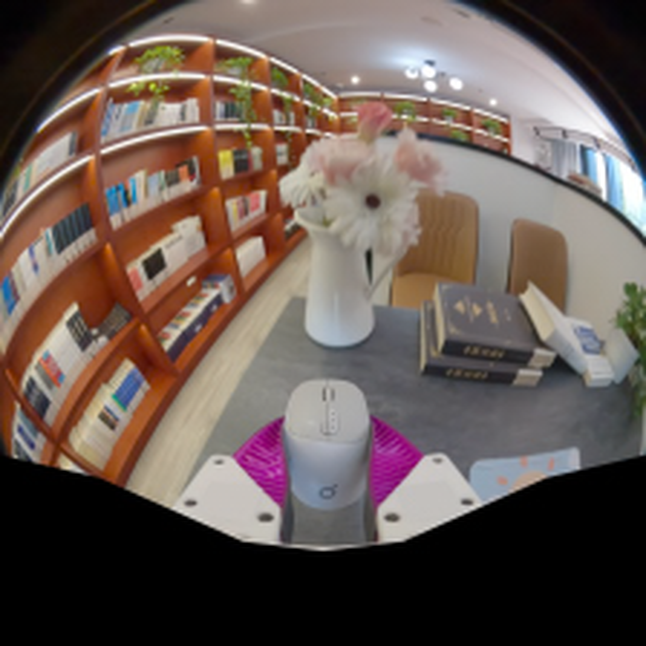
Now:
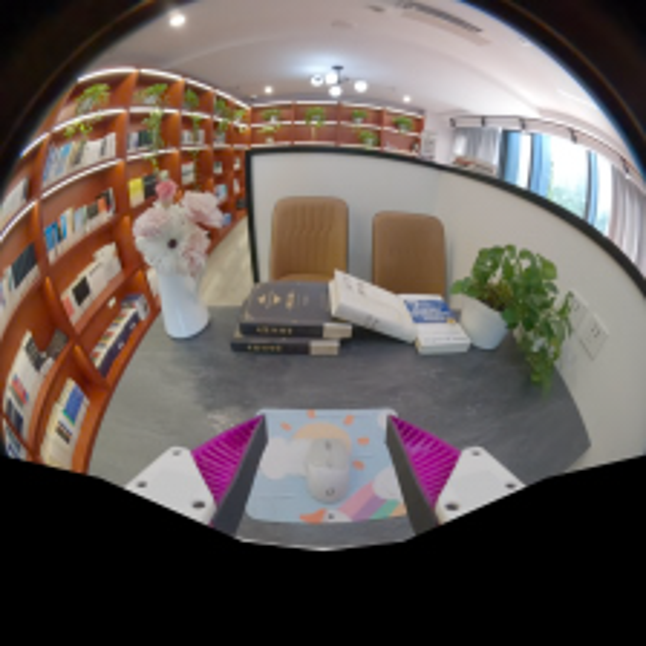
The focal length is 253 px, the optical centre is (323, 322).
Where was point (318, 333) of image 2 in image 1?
[525, 359]
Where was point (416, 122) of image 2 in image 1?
[503, 127]
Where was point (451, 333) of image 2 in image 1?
[604, 366]
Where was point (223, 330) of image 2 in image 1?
[399, 341]
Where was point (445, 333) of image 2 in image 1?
[601, 365]
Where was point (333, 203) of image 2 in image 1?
[463, 200]
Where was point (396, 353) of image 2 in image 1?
[572, 385]
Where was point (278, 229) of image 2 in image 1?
hidden
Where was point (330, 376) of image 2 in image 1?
[533, 413]
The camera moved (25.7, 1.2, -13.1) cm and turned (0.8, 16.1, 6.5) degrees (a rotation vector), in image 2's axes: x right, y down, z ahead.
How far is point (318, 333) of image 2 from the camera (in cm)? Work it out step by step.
In image 1: (525, 359)
Lens distortion: too large to triangulate
Estimated depth: about 53.0 cm
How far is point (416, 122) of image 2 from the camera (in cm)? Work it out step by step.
In image 1: (503, 127)
Lens distortion: too large to triangulate
Estimated depth: about 310.9 cm
